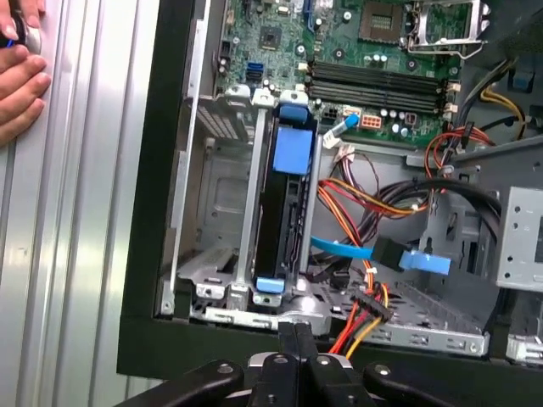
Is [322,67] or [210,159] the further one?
[210,159]

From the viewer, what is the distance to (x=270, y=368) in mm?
105

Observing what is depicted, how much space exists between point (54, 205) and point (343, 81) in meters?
0.334

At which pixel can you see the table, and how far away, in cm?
[86,213], 36.4 cm

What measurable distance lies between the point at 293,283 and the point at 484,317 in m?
0.162

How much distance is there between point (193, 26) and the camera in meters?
0.190

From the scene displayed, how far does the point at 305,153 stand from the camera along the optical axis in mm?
204

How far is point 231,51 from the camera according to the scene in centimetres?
33.5

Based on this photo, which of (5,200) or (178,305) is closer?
(178,305)

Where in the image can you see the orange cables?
(373,199)

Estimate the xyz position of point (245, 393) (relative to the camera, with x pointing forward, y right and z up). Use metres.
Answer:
(0.103, -0.008, -0.057)

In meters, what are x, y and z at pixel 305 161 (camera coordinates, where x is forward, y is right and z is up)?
(0.204, 0.020, 0.028)

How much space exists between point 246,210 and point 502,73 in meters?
0.300

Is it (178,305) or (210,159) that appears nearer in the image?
(178,305)

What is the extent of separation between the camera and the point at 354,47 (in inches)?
13.43

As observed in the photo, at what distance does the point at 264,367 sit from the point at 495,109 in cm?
37.6

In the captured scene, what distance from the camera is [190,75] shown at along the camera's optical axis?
193 millimetres

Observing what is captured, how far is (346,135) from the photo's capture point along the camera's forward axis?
1.139ft

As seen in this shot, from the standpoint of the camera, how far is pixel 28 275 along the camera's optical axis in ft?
1.193
